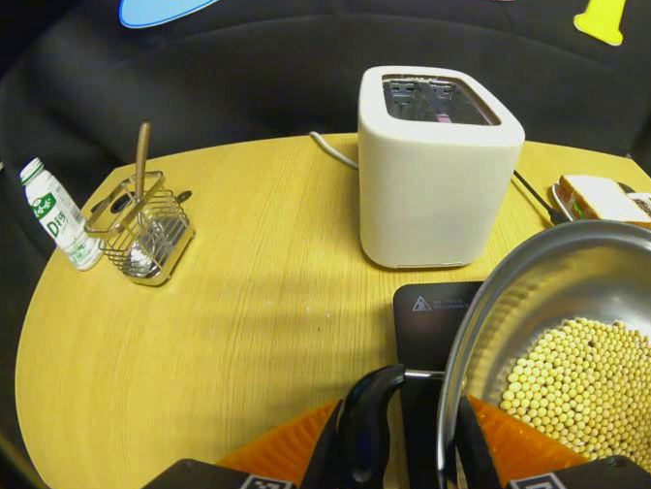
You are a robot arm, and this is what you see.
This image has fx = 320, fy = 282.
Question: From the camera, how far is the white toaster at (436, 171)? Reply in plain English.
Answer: Depth: 18.1 centimetres.

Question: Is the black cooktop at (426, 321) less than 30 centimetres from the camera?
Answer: yes

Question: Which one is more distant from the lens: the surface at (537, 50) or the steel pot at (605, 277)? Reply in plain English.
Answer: My answer is the surface at (537, 50).

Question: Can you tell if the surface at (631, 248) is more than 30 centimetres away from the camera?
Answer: no

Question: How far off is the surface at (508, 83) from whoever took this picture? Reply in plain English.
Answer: Roughly 41.8 centimetres from the viewpoint.

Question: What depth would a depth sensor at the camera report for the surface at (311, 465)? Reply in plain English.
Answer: The depth is 7.7 centimetres.

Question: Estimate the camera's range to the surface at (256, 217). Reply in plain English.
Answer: 34.4 centimetres from the camera.

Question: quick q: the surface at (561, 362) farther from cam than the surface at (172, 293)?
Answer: no

